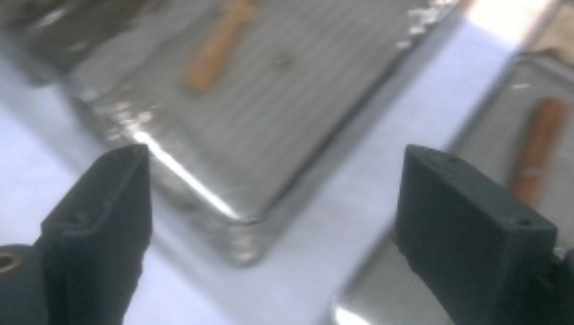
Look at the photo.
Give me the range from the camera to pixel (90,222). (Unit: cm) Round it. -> About 7 cm.
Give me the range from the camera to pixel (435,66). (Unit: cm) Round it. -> About 32 cm.
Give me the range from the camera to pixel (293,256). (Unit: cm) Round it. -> About 25 cm.
